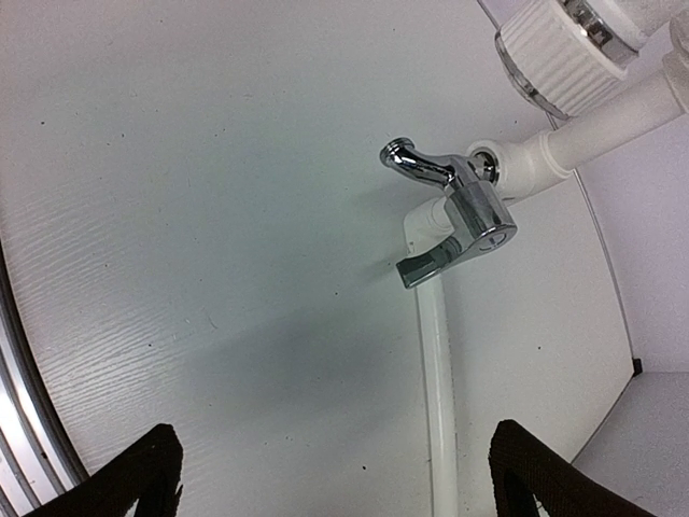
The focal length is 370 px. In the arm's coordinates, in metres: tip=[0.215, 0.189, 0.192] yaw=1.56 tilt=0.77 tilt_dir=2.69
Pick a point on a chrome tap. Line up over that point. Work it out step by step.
Chrome tap: pixel (447, 210)
Where the gripper would land: (242, 377)
Offset right in the picture: about 0.078 m
Offset up in the picture: about 0.095 m
Picture right, in the arm's axes = (cos(yaw), sin(yaw)) = (cos(1.56), sin(1.56)) = (0.011, 1.000)
Picture up, in the arm's axes = (-sin(yaw), cos(yaw)) = (-1.000, 0.011)
Move = offset right * picture right + offset up * picture up = 0.078 * (0.011, 1.000) + 0.095 * (-1.000, 0.011) = (-0.094, 0.079) m
Target = tip + move = (0.215, 0.189) + (-0.094, 0.079) = (0.121, 0.268) m
Length of the move = sqrt((-0.094)^2 + 0.079^2) = 0.123 m
Lined up to begin with (within 0.02 m)? 0.123 >= 0.02, so no
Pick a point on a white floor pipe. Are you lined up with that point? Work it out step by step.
White floor pipe: pixel (436, 388)
Where the gripper would land: (242, 377)
Offset right in the picture: about 0.164 m
Offset up in the picture: about -0.015 m
Picture right, in the arm's axes = (cos(yaw), sin(yaw)) = (cos(1.56), sin(1.56)) = (0.011, 1.000)
Picture up, in the arm's axes = (-sin(yaw), cos(yaw)) = (-1.000, 0.011)
Move = offset right * picture right + offset up * picture up = 0.164 * (0.011, 1.000) + (-0.015) * (-1.000, 0.011) = (0.017, 0.164) m
Target = tip + move = (0.215, 0.189) + (0.017, 0.164) = (0.232, 0.353) m
Length of the move = sqrt(0.017^2 + 0.164^2) = 0.165 m
Lined up (within 0.02 m)? 0.165 >= 0.02, so no
